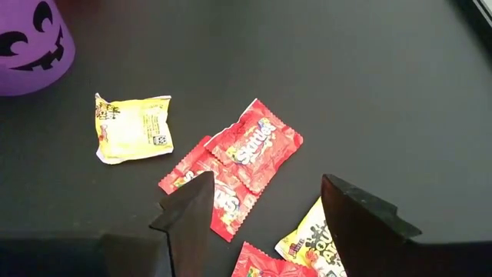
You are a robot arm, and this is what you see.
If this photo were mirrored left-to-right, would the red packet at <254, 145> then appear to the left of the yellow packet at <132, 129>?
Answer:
Yes
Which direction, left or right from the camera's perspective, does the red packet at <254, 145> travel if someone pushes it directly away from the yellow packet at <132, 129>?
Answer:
Right
